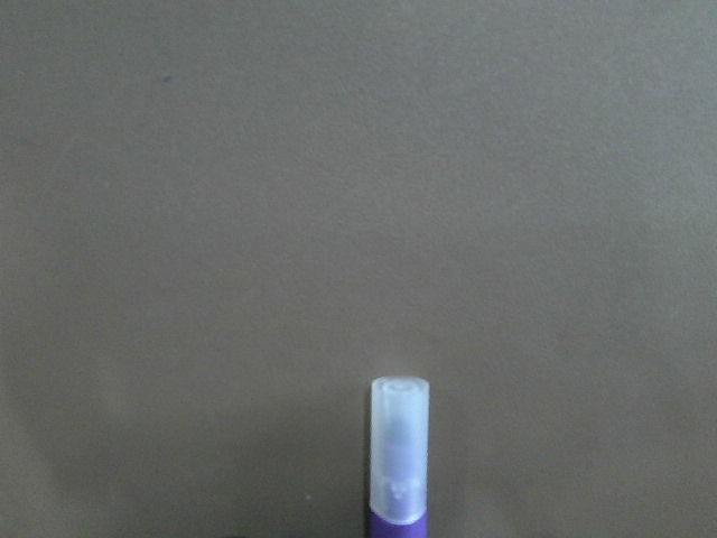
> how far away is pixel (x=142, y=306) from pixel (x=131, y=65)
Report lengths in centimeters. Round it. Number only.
6
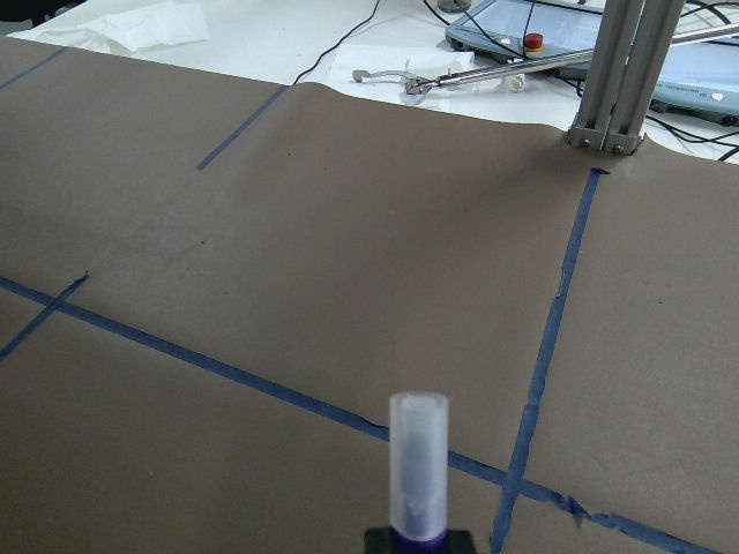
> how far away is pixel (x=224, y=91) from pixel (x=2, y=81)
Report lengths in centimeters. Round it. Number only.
35
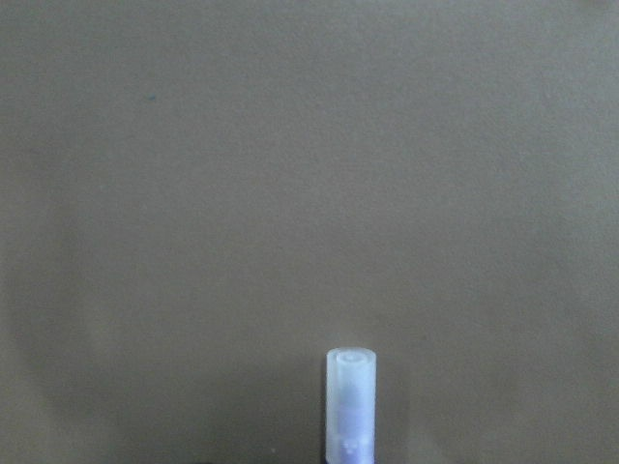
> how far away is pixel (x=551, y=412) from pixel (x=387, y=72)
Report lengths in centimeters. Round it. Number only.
13
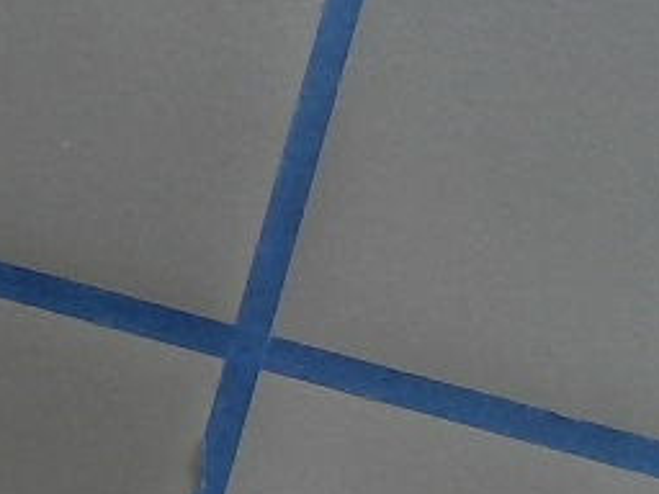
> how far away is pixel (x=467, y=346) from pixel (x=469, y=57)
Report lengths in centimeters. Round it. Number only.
8
